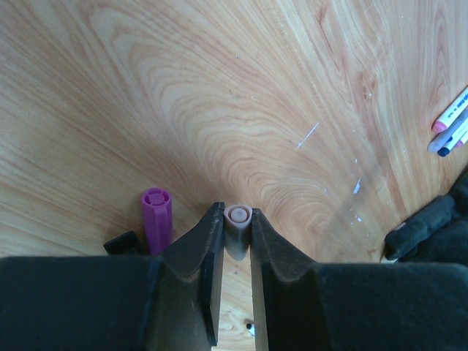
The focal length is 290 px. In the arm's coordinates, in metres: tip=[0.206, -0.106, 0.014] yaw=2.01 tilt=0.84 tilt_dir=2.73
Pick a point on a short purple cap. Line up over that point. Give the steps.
Short purple cap: at (156, 200)
Spot straight below the gripper: (226, 207)
Error right in the image ≈ -0.042 m
Error up in the image ≈ 0.019 m
Image right, in the arm's axes = (cos(yaw), sin(yaw)) = (cos(2.01), sin(2.01)) = (-0.425, 0.905)
Image up, in the arm's axes = (-sin(yaw), cos(yaw)) = (-0.905, -0.425)
Move = error right × image right + error up × image up = -0.042 × (-0.425, 0.905) + 0.019 × (-0.905, -0.425) = (0.001, -0.046) m
Target = tip + move = (0.206, -0.106) + (0.001, -0.046) = (0.207, -0.152) m
Length of the move = √(0.001² + (-0.046)²) = 0.046 m
Lined up to begin with (within 0.02 m)? 0.046 ≥ 0.02, so no
